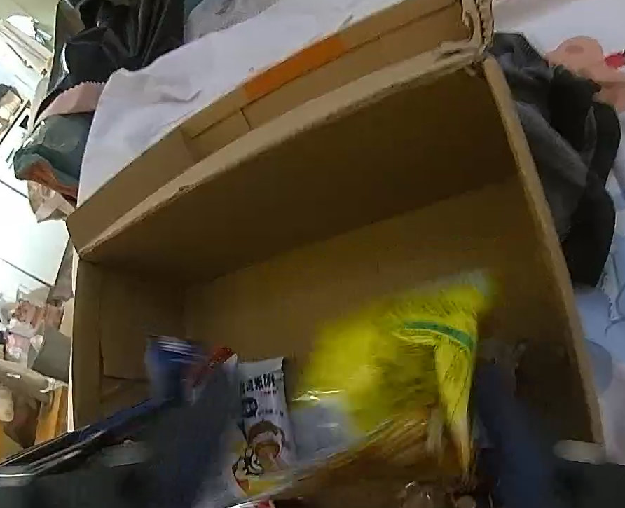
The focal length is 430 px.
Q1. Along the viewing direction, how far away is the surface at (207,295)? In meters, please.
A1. 0.329 m

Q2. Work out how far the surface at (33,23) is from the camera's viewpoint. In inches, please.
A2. 93.1 in

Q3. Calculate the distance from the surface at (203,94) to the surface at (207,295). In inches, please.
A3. 14.3 in

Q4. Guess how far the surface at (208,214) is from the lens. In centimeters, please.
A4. 23.5 cm

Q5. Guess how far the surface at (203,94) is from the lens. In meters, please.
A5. 0.573 m

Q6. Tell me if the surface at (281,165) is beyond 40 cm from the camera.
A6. No

